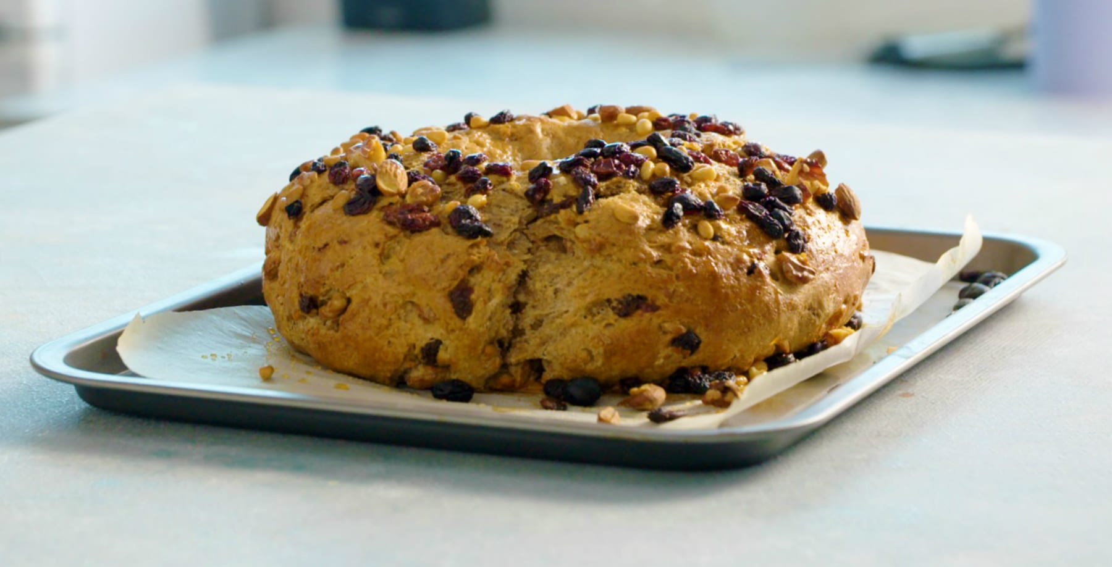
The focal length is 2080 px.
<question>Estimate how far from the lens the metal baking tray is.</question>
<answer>79.0 cm</answer>
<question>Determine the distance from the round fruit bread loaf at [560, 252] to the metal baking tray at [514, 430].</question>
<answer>10.8 cm</answer>
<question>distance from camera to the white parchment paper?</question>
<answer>89.0 cm</answer>
